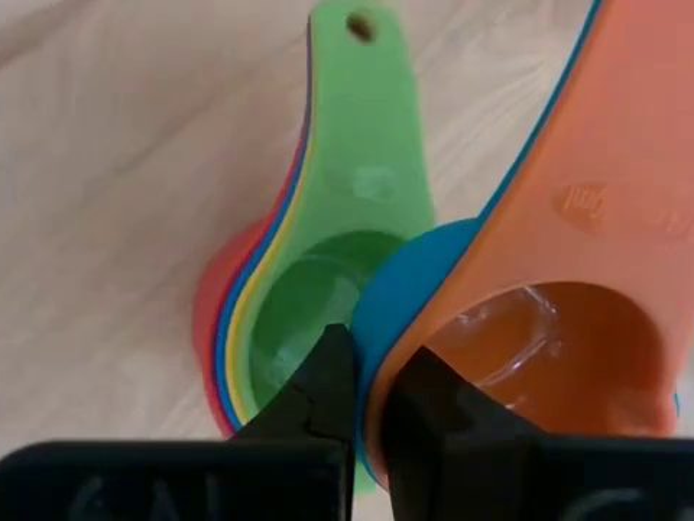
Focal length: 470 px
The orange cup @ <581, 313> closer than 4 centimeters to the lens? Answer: no
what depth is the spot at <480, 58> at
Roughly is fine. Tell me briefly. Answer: Seen from the camera, the spot at <480, 58> lies at a depth of 22 centimeters.
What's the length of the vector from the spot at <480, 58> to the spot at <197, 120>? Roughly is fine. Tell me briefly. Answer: Taking depth into account, the spot at <480, 58> and the spot at <197, 120> are 13 centimeters apart.
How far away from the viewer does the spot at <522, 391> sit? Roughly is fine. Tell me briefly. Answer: The z-distance from the camera to the spot at <522, 391> is 11 centimeters.
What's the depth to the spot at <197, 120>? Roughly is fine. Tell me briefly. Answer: Looking through the camera, the spot at <197, 120> is about 17 centimeters away.
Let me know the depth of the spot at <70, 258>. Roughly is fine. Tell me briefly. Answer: Seen from the camera, the spot at <70, 258> lies at a depth of 15 centimeters.
